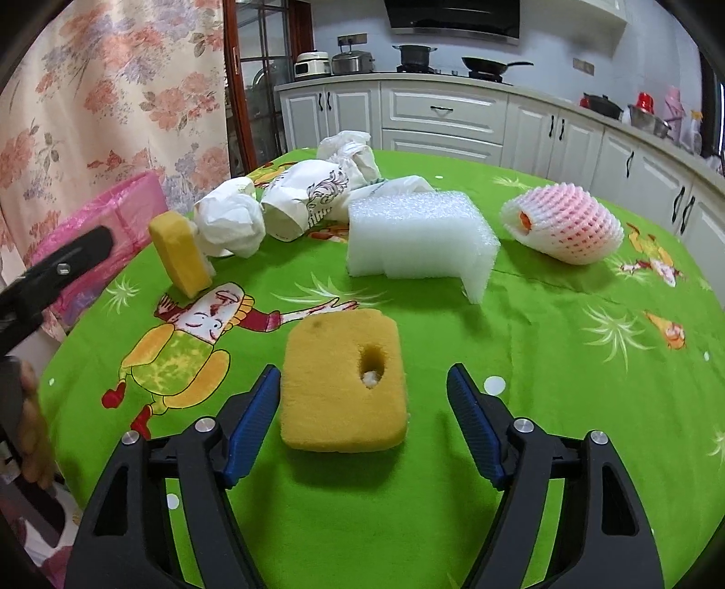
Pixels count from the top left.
Tell me the distance from the viewpoint to the holed sponge located at (342, 385). -> approximately 10.9cm
What's the as-the-crow-flies distance from the surface at (467, 134) to the holed sponge located at (342, 385)? -> approximately 164.4cm
Please verify whether the lens is less than 60cm from the surface at (467, 134). -> no
Camera distance of the surface at (398, 274)? -> approximately 18.7cm
the depth at the surface at (220, 206)? -> approximately 17.7cm
Which is farther out, the surface at (333, 424) or the surface at (534, 341)? -> the surface at (534, 341)
How far are the surface at (398, 274) and the surface at (534, 341) from each other? -> approximately 10.0cm
